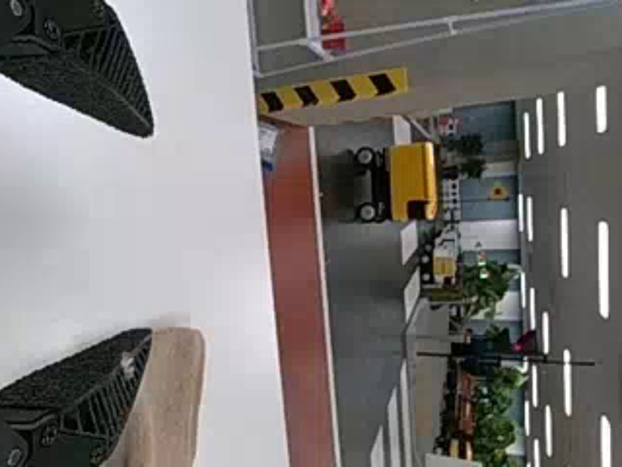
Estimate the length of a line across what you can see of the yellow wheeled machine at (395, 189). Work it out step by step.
True size ≈ 70.0 cm
Edges: (394, 147), (397, 221)
Size in the image = √((397 - 394)² + (221 - 147)²) = 74 px
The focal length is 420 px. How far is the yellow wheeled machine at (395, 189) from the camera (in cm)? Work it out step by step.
Depth = focal length · true size / size in the image = 420 · 70.0 / 74 = 397.3 cm
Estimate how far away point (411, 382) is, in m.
6.78
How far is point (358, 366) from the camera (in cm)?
408.1
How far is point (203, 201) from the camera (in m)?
0.44
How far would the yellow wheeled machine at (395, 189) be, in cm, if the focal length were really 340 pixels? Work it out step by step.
Depth = focal length · true size / size in the image = 340 · 70.0 / 74 = 321.6 cm
